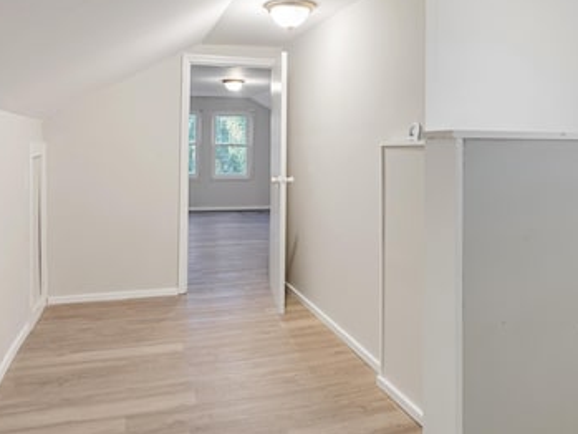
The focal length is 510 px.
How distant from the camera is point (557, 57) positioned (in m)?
2.53

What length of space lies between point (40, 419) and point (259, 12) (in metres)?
2.52

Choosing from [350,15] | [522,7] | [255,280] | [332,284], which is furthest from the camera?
[255,280]

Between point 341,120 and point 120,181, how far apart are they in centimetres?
191

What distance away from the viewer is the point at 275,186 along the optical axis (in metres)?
3.92

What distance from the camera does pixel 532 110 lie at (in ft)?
8.22

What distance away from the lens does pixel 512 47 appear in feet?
8.02

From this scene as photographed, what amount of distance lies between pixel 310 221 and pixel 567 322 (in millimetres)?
2661

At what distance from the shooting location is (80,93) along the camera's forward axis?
3.60 m

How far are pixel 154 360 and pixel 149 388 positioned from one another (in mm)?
347

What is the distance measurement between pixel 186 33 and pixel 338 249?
1746 mm

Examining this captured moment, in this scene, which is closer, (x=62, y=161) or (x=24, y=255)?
(x=24, y=255)

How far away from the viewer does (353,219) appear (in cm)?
319

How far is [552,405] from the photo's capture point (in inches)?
55.5

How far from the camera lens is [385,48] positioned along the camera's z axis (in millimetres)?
2634

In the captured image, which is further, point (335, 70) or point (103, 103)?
point (103, 103)

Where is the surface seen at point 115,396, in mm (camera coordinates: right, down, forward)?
(-847, 865, 2568)

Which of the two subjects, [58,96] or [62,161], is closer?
[58,96]

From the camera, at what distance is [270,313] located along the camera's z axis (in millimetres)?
3836

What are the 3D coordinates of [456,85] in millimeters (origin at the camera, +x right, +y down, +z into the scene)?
(798, -632, 2352)

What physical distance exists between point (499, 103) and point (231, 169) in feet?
26.0

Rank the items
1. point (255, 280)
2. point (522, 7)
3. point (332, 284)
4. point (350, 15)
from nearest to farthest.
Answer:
point (522, 7)
point (350, 15)
point (332, 284)
point (255, 280)

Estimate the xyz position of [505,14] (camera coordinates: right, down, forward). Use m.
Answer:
(1.08, -1.01, 2.42)
